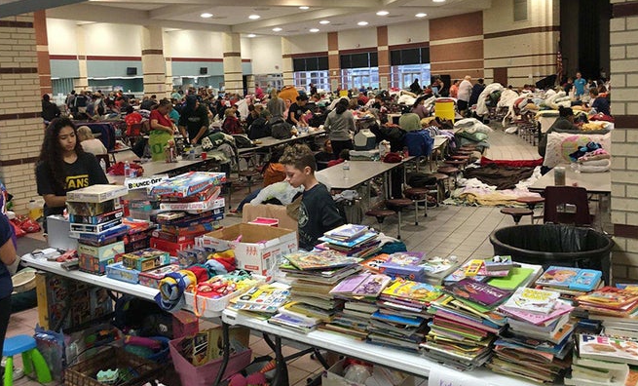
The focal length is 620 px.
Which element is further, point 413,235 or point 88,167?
point 413,235

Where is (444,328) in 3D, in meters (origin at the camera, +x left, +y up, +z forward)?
(-0.52, -0.56, 2.57)

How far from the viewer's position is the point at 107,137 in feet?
43.0

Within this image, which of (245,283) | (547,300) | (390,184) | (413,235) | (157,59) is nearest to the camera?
(547,300)

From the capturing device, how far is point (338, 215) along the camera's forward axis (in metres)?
4.23

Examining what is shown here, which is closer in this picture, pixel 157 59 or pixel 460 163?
pixel 460 163

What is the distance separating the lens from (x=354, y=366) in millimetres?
3364

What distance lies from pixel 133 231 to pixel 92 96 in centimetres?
1893

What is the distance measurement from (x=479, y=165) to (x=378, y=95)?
413 inches

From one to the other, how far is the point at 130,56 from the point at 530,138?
58.4 ft

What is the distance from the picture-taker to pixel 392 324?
274 cm

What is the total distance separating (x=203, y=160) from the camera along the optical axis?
9.81 metres

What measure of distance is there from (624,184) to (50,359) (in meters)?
4.45

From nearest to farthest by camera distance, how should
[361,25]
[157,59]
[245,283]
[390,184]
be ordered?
1. [245,283]
2. [390,184]
3. [157,59]
4. [361,25]

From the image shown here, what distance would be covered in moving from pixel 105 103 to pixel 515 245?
19284mm

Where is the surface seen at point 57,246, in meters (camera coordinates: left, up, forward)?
(1.87, -0.38, 4.47)

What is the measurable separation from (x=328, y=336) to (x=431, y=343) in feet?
1.72

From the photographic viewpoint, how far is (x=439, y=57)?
27523mm

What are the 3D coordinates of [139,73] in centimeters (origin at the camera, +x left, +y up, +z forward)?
(800, 532, 2790)

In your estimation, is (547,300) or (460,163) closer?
(547,300)

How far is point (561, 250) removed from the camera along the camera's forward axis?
15.4 feet

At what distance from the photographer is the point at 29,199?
34.1 feet

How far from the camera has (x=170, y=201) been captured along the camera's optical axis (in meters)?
4.22
